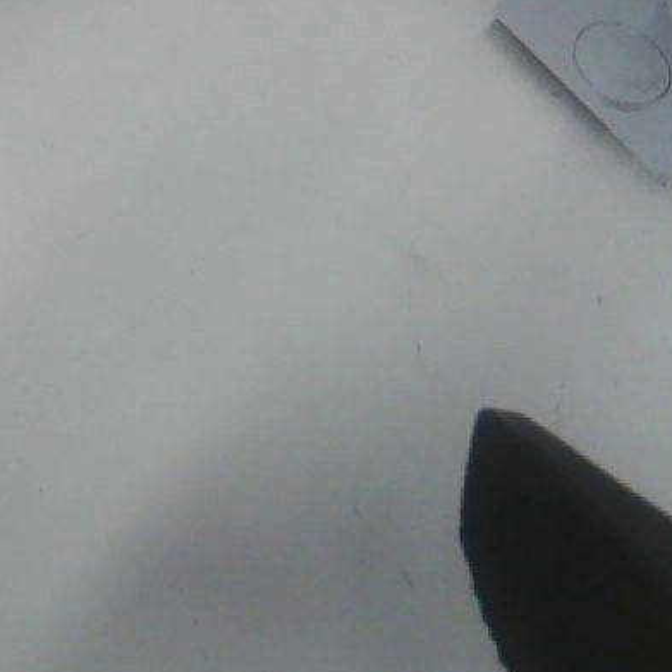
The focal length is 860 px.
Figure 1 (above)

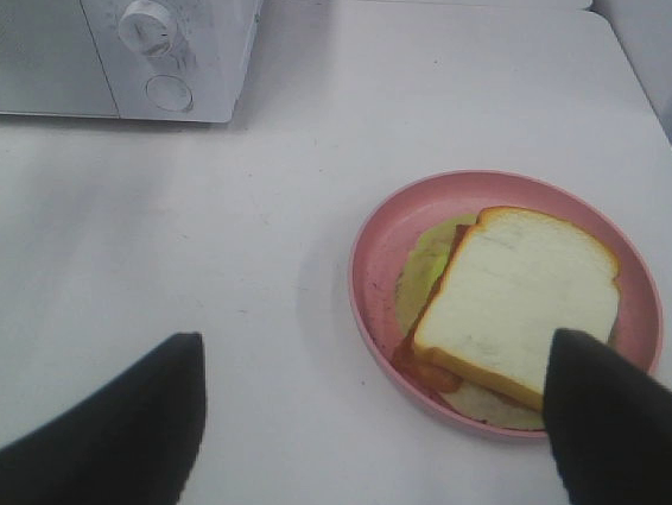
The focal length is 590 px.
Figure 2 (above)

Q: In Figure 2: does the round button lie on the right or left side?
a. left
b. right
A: a
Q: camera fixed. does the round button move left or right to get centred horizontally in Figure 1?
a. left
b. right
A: a
